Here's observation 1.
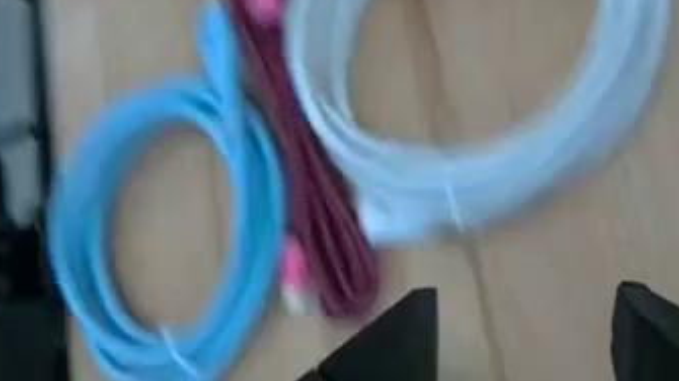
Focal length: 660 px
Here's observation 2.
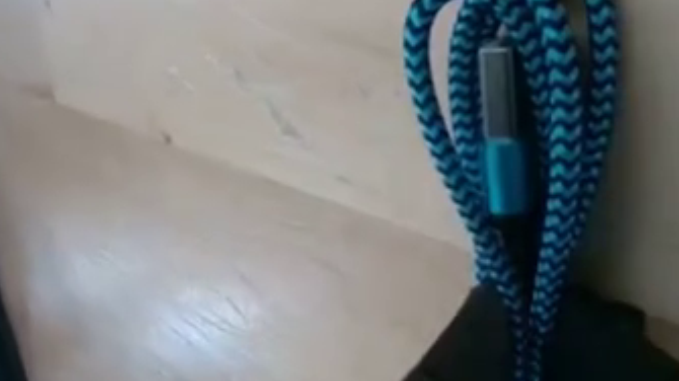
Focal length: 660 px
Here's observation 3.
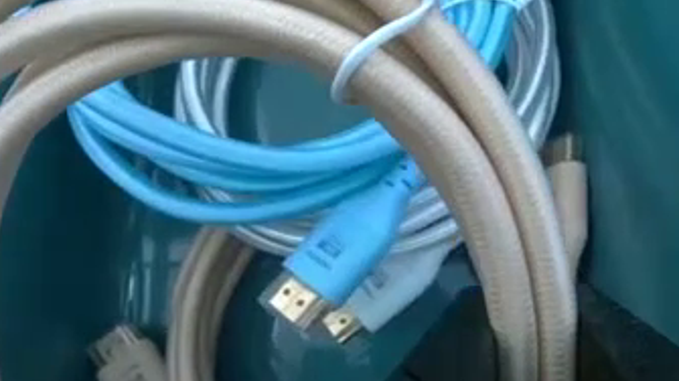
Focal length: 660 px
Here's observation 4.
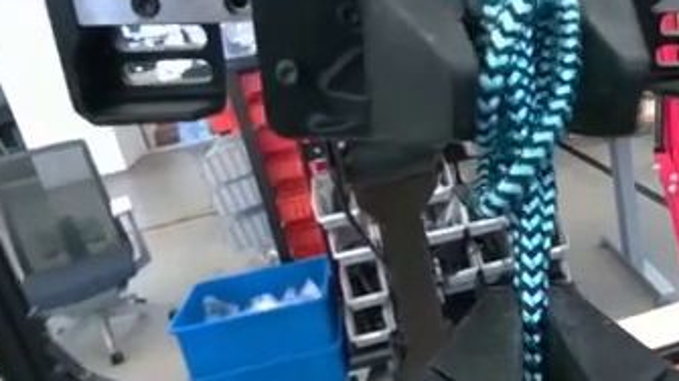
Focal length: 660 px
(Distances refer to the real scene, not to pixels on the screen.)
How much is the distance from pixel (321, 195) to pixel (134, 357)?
1320 mm

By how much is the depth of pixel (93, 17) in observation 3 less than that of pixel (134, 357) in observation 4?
3112 mm

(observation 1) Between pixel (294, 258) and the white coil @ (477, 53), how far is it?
100 mm

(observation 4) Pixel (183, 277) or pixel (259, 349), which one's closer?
Pixel (259, 349)

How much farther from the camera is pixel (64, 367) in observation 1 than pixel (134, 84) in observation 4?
175 mm

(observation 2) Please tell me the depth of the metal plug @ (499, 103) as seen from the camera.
82 mm

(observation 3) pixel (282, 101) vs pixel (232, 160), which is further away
Pixel (282, 101)

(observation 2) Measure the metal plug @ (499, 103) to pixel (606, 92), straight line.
14 mm

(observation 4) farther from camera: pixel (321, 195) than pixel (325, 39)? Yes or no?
Yes

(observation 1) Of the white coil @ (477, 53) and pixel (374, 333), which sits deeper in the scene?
The white coil @ (477, 53)

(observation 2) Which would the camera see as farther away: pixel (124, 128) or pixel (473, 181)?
Pixel (124, 128)

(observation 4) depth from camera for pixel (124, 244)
3524 mm

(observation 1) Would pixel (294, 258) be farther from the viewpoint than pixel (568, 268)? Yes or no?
Yes

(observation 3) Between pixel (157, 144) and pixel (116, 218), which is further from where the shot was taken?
Pixel (116, 218)

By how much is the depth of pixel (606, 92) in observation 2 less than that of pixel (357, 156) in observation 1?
152 mm

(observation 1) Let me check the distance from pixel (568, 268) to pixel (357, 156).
80 mm

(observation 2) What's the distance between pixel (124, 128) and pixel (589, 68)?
132 mm

